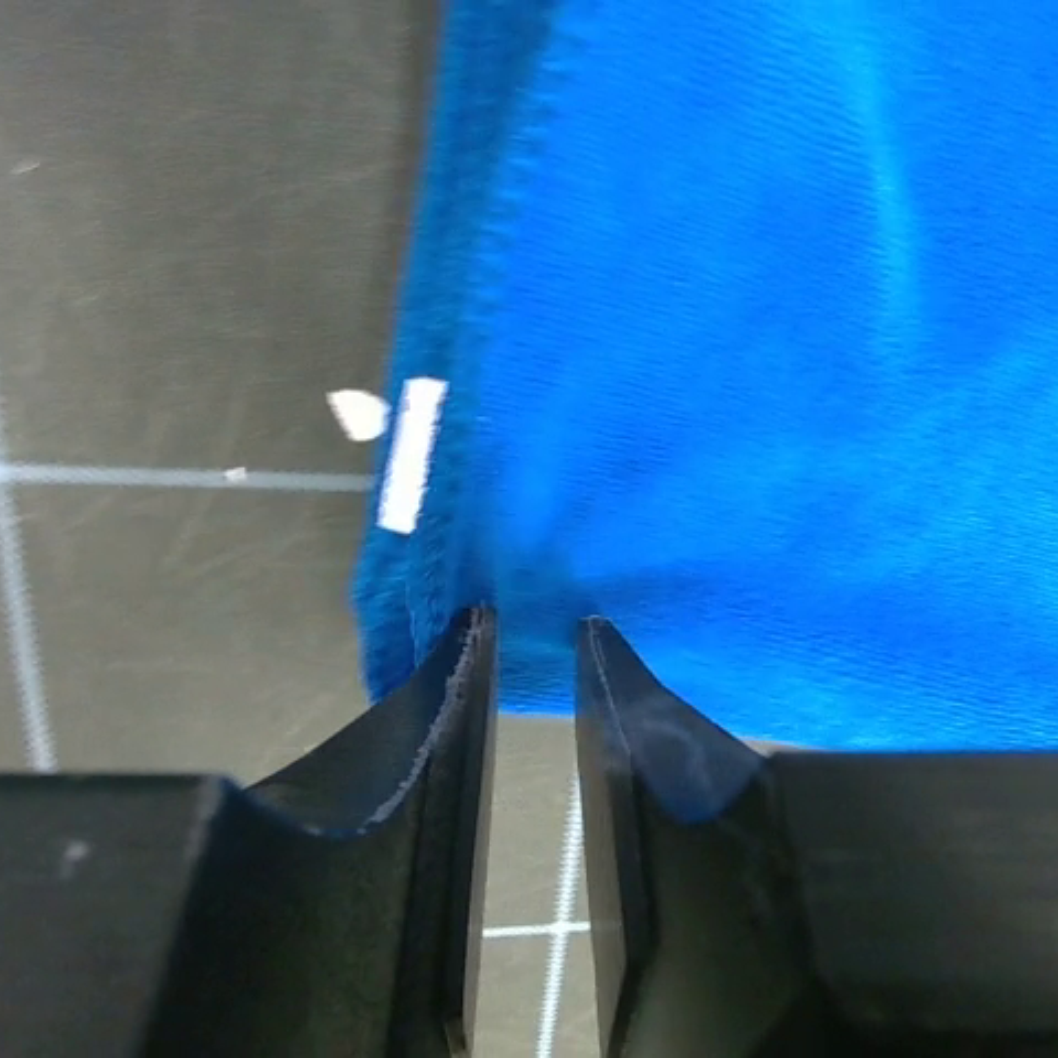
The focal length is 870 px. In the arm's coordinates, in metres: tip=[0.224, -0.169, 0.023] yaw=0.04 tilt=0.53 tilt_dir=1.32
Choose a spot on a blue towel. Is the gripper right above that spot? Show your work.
Blue towel: at (832, 318)
Where the gripper would land: (526, 617)
Gap right in the picture ≈ 0.051 m
Gap up in the picture ≈ 0.053 m
Picture right, in the arm's axes = (cos(yaw), sin(yaw)) = (cos(0.04), sin(0.04)) = (0.999, 0.040)
Picture up, in the arm's axes = (-sin(yaw), cos(yaw)) = (-0.040, 0.999)
Move = gap right × picture right + gap up × picture up = 0.051 × (0.999, 0.040) + 0.053 × (-0.040, 0.999) = (0.049, 0.055) m
New position = tip + move = (0.224, -0.169) + (0.049, 0.055) = (0.273, -0.114) m
Distance to move = √(0.049² + 0.055²) = 0.074 m
Lined up (within 0.02 m)? 0.074 ≥ 0.02, so no
